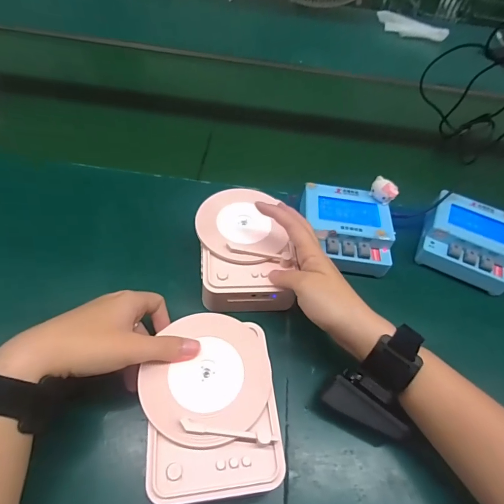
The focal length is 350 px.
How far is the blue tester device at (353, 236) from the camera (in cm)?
41.1
